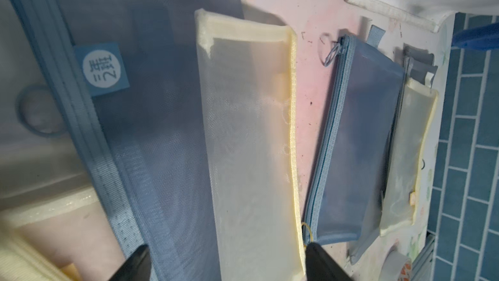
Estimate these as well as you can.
> Would a small move of the gripper to the camera's left take it farther from the blue pouch at pixel 143,104?
no
> Would sliding the blue pouch at pixel 143,104 rightward in the image start closing the horizontal gap to the yellow-edged pouch at pixel 247,134?
yes
